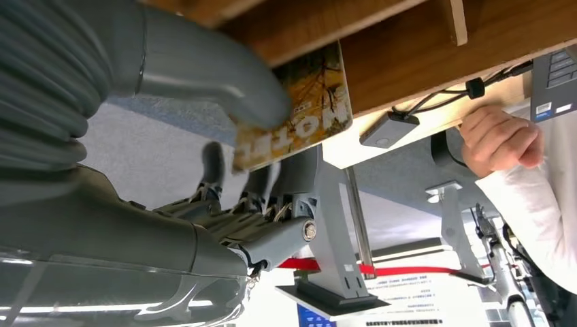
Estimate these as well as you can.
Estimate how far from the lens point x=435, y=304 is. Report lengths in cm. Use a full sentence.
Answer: The range from the camera to point x=435, y=304 is 756.5 cm.
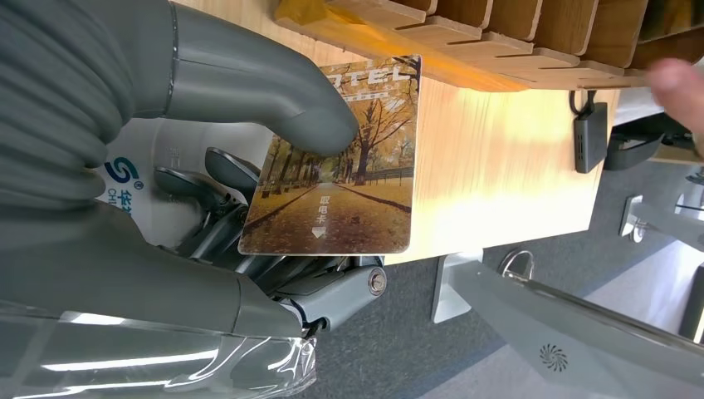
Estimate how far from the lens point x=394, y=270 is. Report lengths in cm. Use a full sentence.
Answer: The range from the camera to point x=394, y=270 is 139.1 cm.
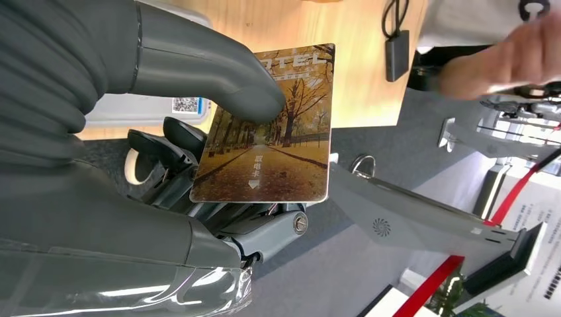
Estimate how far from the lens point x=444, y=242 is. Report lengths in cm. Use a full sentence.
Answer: The range from the camera to point x=444, y=242 is 123.0 cm.
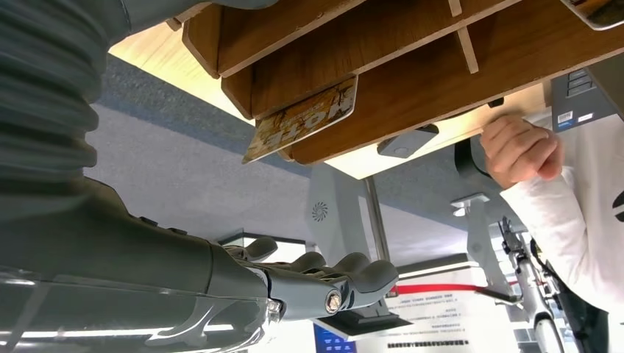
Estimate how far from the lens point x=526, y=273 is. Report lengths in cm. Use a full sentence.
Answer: The range from the camera to point x=526, y=273 is 169.0 cm.
